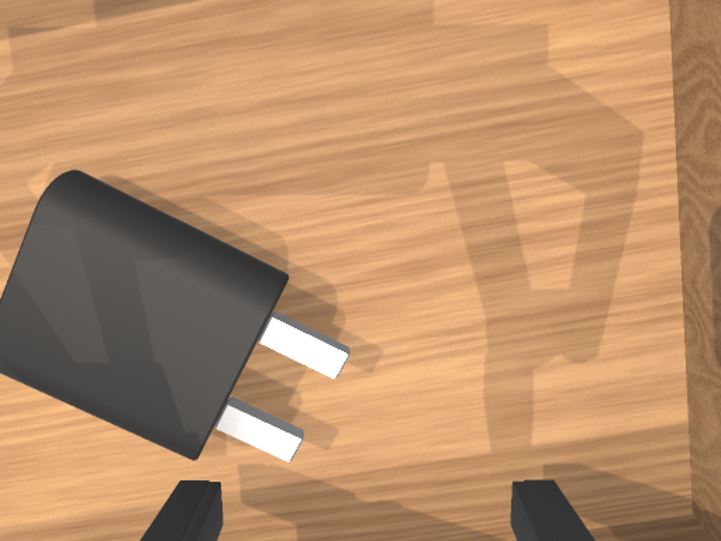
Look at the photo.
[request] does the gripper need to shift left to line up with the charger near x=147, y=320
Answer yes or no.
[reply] yes
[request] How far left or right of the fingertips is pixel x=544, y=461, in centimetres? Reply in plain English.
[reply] With respect to the gripper tips, the lateral displacement of pixel x=544, y=461 is 4.2 centimetres right.
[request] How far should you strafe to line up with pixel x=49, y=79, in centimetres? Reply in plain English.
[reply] Taken left-right from the claw, pixel x=49, y=79 is located 6.4 centimetres left.
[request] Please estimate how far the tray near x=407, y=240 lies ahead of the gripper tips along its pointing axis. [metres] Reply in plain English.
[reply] The forward distance from the fingertips along the gripper's axis to the tray near x=407, y=240 is 0.011 metres.
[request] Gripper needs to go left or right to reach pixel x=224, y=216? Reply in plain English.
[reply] The lateral correction needed for pixel x=224, y=216 is to the left.
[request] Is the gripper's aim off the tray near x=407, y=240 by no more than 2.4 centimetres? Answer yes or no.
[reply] no
